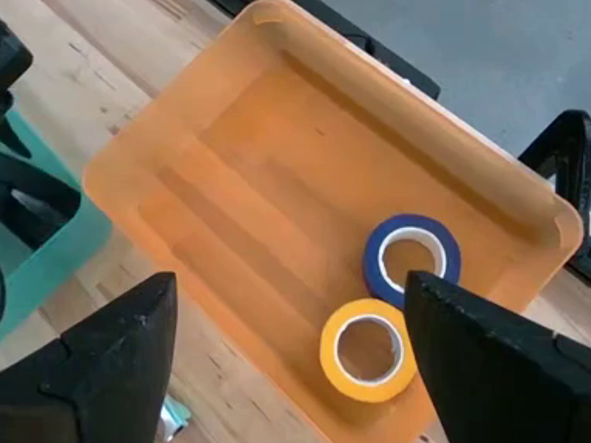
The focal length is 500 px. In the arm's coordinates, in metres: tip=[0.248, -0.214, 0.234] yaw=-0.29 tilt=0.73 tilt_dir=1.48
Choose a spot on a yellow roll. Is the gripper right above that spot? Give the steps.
Yellow roll: at (370, 349)
Spot straight below the gripper: (331, 354)
Offset right in the picture ≈ 0.026 m
Offset up in the picture ≈ 0.005 m
Picture right, in the arm's axes = (cos(yaw), sin(yaw)) = (cos(-0.29), sin(-0.29)) = (0.958, -0.286)
Picture up, in the arm's axes = (-sin(yaw), cos(yaw)) = (0.286, 0.958)
Move = offset right × picture right + offset up × picture up = 0.026 × (0.958, -0.286) + 0.005 × (0.286, 0.958) = (0.026, -0.003) m
Goal = tip + move = (0.248, -0.214) + (0.026, -0.003) = (0.274, -0.217) m
Distance to move = √(0.026² + (-0.003)²) = 0.026 m
Lined up (within 0.02 m)? 0.026 ≥ 0.02, so no
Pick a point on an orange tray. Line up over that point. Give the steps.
Orange tray: at (242, 174)
Spot straight below the gripper: (331, 354)
Offset right in the picture ≈ -0.060 m
Offset up in the picture ≈ 0.134 m
Picture right, in the arm's axes = (cos(yaw), sin(yaw)) = (cos(-0.29), sin(-0.29)) = (0.958, -0.286)
Picture up, in the arm's axes = (-sin(yaw), cos(yaw)) = (0.286, 0.958)
Move = offset right × picture right + offset up × picture up = -0.060 × (0.958, -0.286) + 0.134 × (0.286, 0.958) = (-0.019, 0.146) m
Goal = tip + move = (0.248, -0.214) + (-0.019, 0.146) = (0.229, -0.068) m
Distance to move = √((-0.019)² + 0.146²) = 0.147 m
Lined up already (within 0.02 m)? 0.147 ≥ 0.02, so no
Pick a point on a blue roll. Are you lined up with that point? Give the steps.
Blue roll: at (412, 256)
Spot straight below the gripper: (331, 354)
Offset right in the picture ≈ 0.058 m
Offset up in the picture ≈ 0.066 m
Picture right, in the arm's axes = (cos(yaw), sin(yaw)) = (cos(-0.29), sin(-0.29)) = (0.958, -0.286)
Picture up, in the arm's axes = (-sin(yaw), cos(yaw)) = (0.286, 0.958)
Move = offset right × picture right + offset up × picture up = 0.058 × (0.958, -0.286) + 0.066 × (0.286, 0.958) = (0.074, 0.047) m
Goal = tip + move = (0.248, -0.214) + (0.074, 0.047) = (0.322, -0.167) m
Distance to move = √(0.074² + 0.047²) = 0.088 m
Lined up (within 0.02 m)? 0.088 ≥ 0.02, so no
